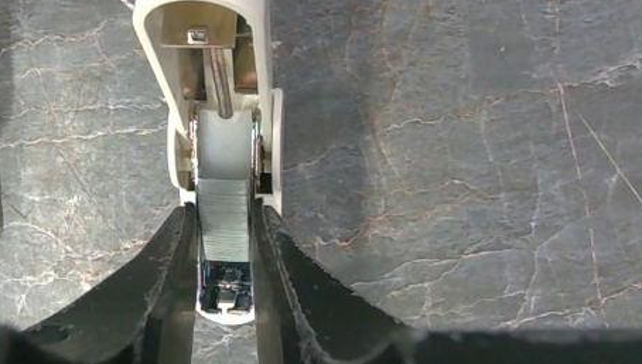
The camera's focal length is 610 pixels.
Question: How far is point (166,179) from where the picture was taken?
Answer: 6.6 in

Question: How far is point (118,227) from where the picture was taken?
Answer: 6.7 in

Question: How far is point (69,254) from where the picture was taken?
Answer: 6.8 in

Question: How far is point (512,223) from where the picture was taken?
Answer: 6.9 in

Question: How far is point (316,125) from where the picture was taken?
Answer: 6.6 in

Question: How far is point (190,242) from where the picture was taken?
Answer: 4.8 in

